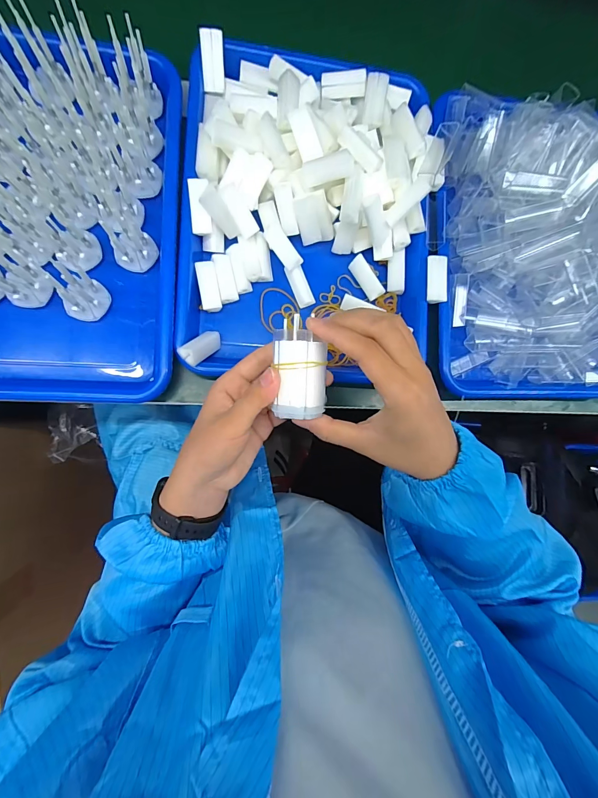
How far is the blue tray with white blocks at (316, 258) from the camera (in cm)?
34.9
